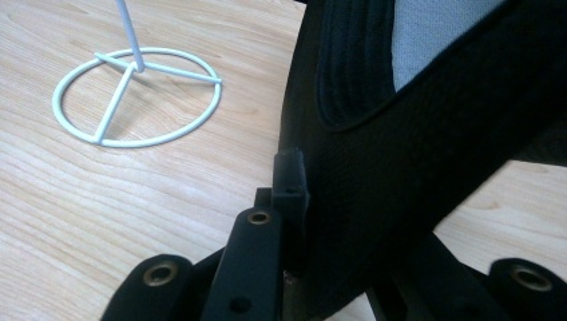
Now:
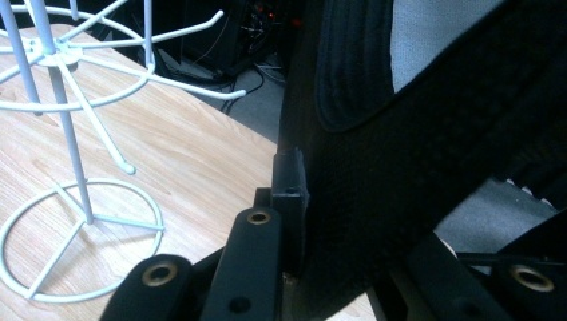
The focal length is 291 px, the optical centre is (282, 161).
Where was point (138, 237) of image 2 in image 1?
[196, 93]
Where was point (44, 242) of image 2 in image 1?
[101, 103]
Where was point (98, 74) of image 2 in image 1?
out of view
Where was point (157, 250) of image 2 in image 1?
[219, 102]
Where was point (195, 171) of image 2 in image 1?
[242, 37]
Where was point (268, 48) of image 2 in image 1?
out of view
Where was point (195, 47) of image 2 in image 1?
out of view
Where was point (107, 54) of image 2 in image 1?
out of view
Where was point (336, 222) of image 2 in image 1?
on the gripper
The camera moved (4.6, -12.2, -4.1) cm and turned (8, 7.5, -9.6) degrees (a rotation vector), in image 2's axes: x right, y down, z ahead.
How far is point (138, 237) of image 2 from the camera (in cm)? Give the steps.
In image 1: (196, 93)
Lens distortion: small
With the camera's turn undone = (196, 93) rotated by (-8, -7.5, 9.6) degrees = (165, 116)
Disparity in y = 116 − 237 = -121 px
Pixels from centre = 116 − 161 = -45 px
Depth = (focal length × move down − pixels from centre × move ahead) / disparity = (291 × (-12.2) − (-45) × (-4.1)) / (-121) = (-3550.2 − 184.5) / (-121) = -3734.7 / (-121) = 30.9 cm
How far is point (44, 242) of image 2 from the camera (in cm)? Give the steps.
In image 1: (101, 103)
Lens distortion: small
With the camera's turn undone = (101, 103) rotated by (-8, -7.5, 9.6) degrees = (59, 106)
Disparity in y = 106 − 242 = -136 px
Pixels from centre = 106 − 161 = -55 px
Depth = (focal length × move down − pixels from centre × move ahead) / disparity = (291 × (-12.2) − (-55) × (-4.1)) / (-136) = (-3550.2 − 225.5) / (-136) = -3775.7 / (-136) = 27.8 cm
